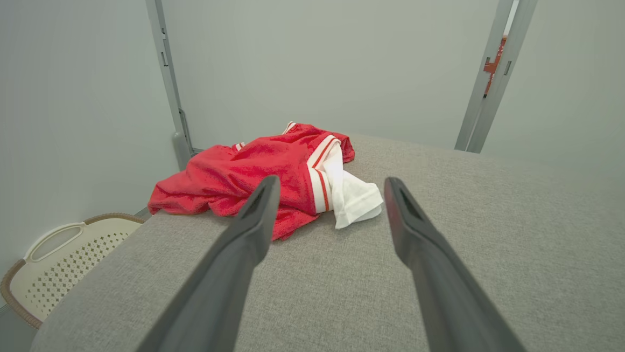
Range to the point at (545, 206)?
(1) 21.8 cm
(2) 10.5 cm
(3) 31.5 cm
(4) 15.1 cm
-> 3
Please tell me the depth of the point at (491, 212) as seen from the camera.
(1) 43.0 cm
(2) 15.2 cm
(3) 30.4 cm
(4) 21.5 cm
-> 3
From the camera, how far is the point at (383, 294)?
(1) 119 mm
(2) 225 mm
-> 2
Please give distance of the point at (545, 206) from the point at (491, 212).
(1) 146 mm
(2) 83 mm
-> 2
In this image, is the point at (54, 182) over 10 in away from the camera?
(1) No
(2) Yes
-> 2
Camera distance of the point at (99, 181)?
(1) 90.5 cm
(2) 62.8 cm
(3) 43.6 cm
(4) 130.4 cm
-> 2
